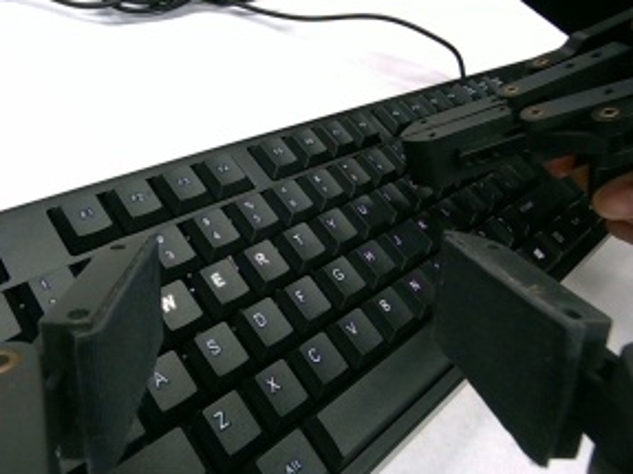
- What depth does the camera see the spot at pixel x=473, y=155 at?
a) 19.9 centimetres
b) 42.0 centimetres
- a)
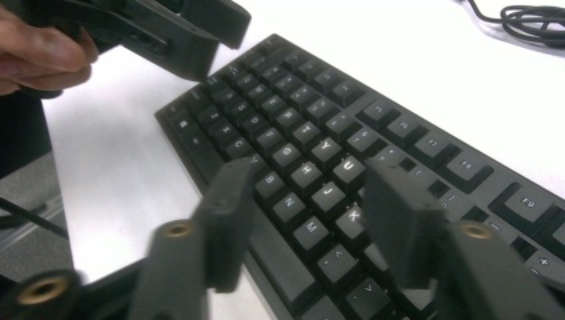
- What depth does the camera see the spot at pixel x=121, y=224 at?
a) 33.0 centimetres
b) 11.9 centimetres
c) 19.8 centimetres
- c)
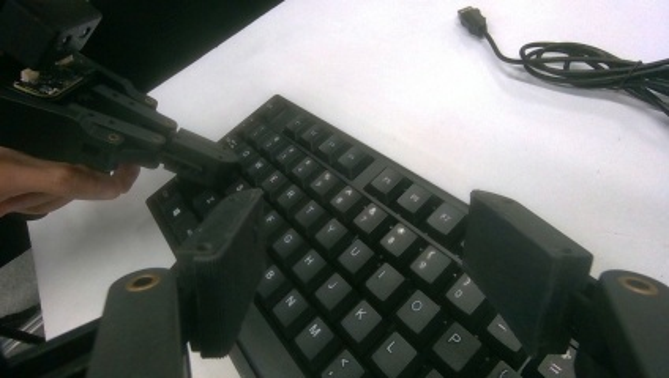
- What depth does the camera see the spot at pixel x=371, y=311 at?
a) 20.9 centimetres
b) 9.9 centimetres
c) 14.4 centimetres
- c)
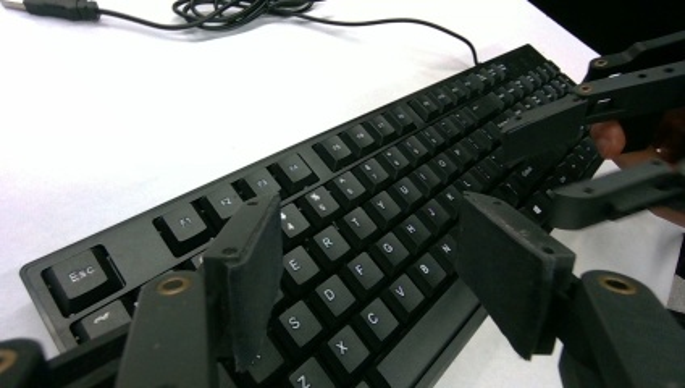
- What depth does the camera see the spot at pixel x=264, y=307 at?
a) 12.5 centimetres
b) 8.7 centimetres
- b)
